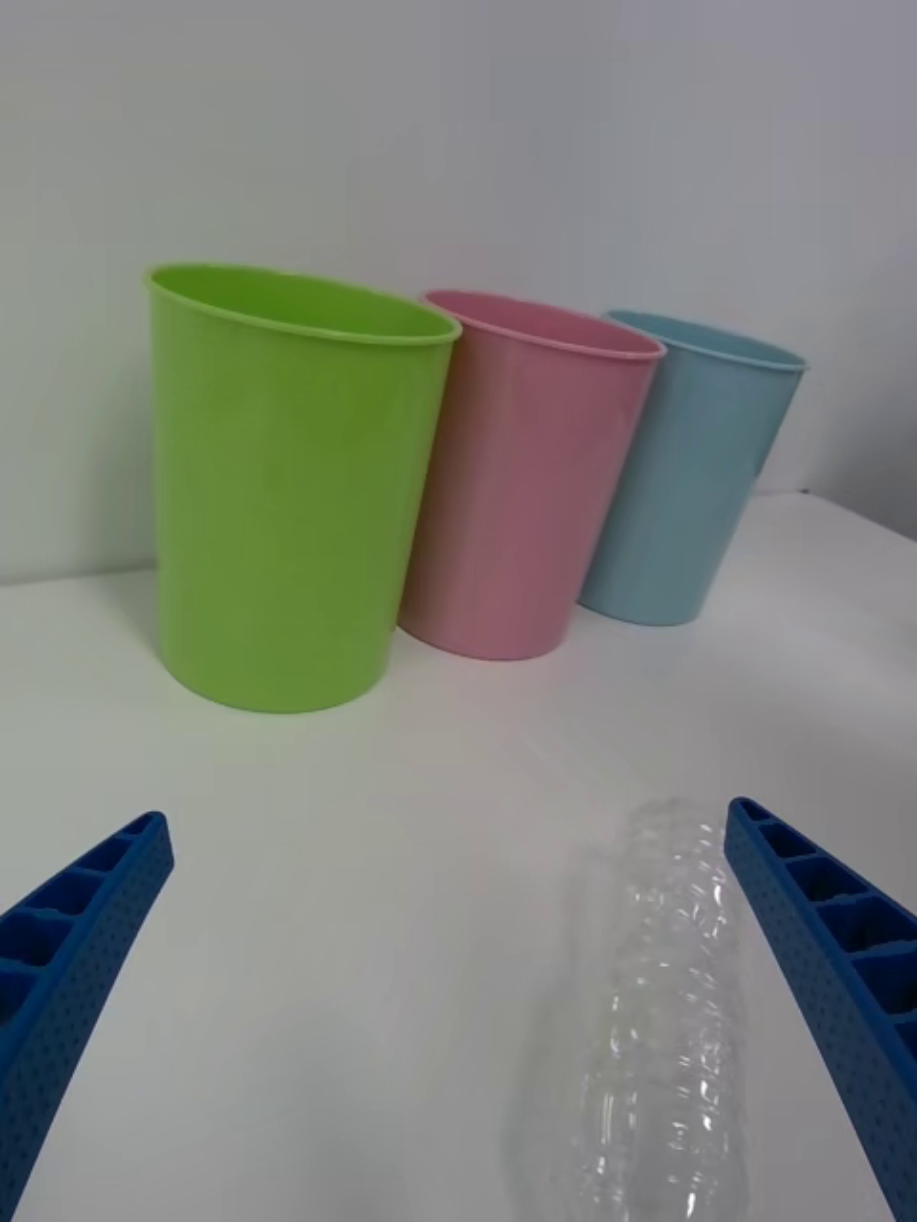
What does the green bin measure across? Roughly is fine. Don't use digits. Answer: One hundred forty-three millimetres
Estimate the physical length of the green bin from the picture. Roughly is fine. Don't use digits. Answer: Two hundred sixty-seven millimetres
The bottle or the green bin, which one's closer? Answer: The bottle
